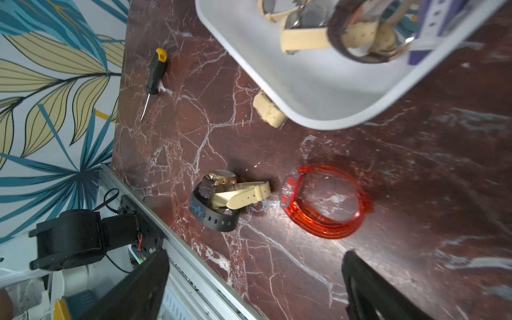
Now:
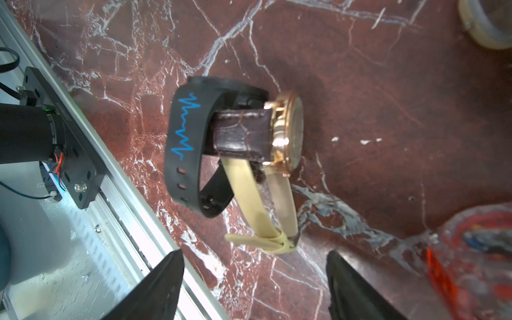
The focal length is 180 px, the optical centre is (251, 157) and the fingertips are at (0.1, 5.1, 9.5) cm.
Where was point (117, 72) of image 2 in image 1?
[163, 179]
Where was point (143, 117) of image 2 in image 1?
[177, 196]
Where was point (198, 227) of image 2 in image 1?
[211, 244]
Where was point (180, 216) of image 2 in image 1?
[203, 242]
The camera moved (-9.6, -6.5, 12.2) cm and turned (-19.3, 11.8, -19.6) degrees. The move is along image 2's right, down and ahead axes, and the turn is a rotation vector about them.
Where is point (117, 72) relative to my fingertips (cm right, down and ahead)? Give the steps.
Match in image 1: (163, 179)
Lens distortion: small
With the camera's turn undone = (163, 179) rotated by (19.3, -11.8, 19.6) degrees = (114, 73)
Disparity in x = 114 - 117 = -3 px, too small to triangulate
Depth ≈ 18.6 cm
Right of the camera ≈ -13.9 cm
Down from the camera ≈ -8.1 cm
Offset = (right, down, depth) - fingertips = (-13.9, -8.1, 18.6) - (0.1, 5.1, 9.5) = (-14.0, -13.2, 9.1) cm
Is that point where the fingertips would close? no
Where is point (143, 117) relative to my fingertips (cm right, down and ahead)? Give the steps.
Match in image 1: (177, 196)
Lens distortion: small, but non-square pixels can throw off triangulation
Depth ≈ 17.6 cm
Right of the camera ≈ -10.6 cm
Down from the camera ≈ -3.6 cm
Offset = (right, down, depth) - fingertips = (-10.6, -3.6, 17.6) - (0.1, 5.1, 9.5) = (-10.7, -8.7, 8.1) cm
Is that point where the fingertips would close? no
